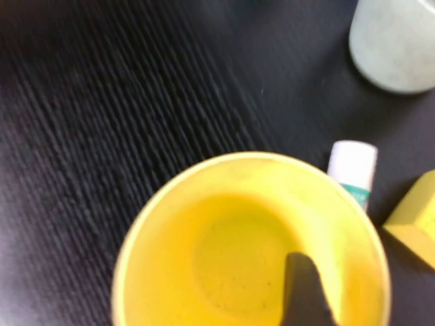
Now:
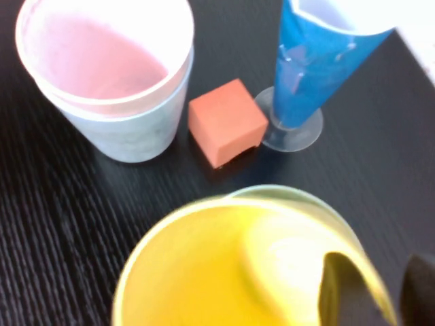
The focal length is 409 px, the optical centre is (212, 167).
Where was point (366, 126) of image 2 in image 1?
out of view
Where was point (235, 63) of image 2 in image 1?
out of view
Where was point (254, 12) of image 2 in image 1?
out of view
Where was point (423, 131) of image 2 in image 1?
out of view
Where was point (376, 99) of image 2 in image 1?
out of view
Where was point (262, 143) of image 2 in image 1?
out of view
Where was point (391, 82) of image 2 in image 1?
out of view
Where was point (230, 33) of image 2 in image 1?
out of view
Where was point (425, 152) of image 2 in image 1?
out of view
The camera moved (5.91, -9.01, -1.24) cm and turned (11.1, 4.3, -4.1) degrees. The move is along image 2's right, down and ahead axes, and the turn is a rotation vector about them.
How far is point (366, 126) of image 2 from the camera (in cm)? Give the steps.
In image 1: out of view, so can't triangulate
Depth ≈ 31.9 cm
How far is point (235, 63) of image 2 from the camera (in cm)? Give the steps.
In image 1: out of view, so can't triangulate
Depth ≈ 33.2 cm
